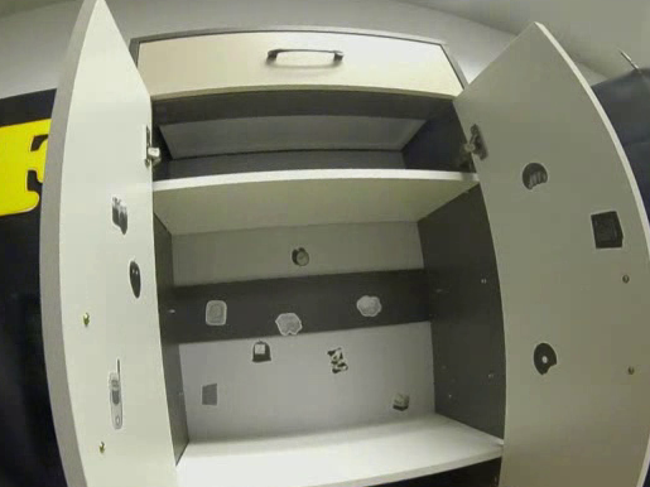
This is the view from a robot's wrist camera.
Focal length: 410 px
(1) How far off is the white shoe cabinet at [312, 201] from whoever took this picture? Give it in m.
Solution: 0.606 metres.
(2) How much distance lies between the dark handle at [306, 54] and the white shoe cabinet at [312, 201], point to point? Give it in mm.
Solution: Close to 257 millimetres.
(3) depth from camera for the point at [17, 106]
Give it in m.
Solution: The depth is 0.793 metres.
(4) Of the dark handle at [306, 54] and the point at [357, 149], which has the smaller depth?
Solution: That would be the dark handle at [306, 54].
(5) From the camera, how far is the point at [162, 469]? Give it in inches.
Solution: Somewhere near 12.7 inches.
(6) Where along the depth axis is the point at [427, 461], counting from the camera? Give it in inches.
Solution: 18.7 inches from the camera.
